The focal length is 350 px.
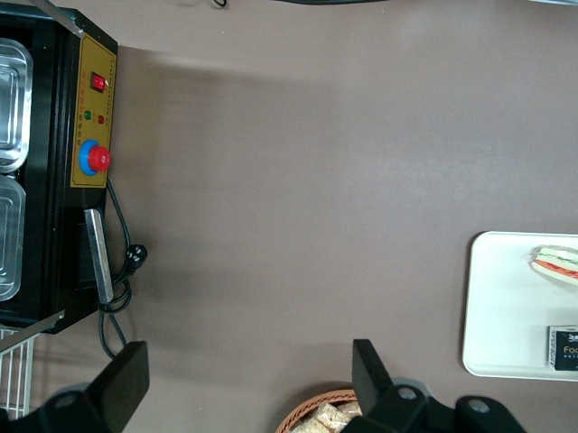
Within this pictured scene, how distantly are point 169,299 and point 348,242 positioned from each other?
0.32 meters

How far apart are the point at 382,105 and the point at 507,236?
301 mm

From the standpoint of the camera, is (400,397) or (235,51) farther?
(235,51)

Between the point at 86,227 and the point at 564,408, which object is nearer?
the point at 86,227

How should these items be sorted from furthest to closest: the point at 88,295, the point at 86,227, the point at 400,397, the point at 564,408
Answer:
the point at 564,408 > the point at 88,295 > the point at 86,227 > the point at 400,397

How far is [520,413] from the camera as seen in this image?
62.4 centimetres

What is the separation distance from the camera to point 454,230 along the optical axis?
1.911ft

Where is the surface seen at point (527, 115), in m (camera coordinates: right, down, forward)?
(0.386, -0.174, 0.569)

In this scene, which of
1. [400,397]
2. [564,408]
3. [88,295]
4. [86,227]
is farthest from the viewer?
[564,408]

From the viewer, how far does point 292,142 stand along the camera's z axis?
576mm

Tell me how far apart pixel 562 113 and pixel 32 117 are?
780 millimetres

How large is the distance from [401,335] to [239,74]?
51.4 centimetres

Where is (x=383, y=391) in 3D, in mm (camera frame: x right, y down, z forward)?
(26, 49, 99)

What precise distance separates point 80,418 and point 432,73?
625mm

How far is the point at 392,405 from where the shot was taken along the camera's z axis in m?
0.09

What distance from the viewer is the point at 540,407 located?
23.51 inches

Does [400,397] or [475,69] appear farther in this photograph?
[475,69]

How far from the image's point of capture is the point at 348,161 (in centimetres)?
57.6

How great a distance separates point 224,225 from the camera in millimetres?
588

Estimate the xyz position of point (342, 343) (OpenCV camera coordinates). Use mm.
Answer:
(89, 214, 611)

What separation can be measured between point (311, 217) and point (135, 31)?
1.375 feet

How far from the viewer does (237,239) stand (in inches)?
23.24

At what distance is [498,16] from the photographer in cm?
56.0
